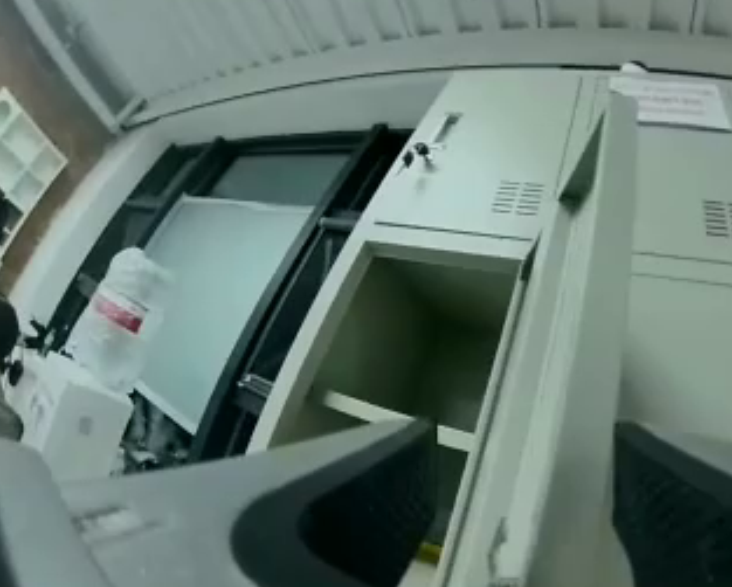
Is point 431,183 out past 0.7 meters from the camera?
no

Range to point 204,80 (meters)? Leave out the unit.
3.01

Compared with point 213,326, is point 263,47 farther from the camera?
yes

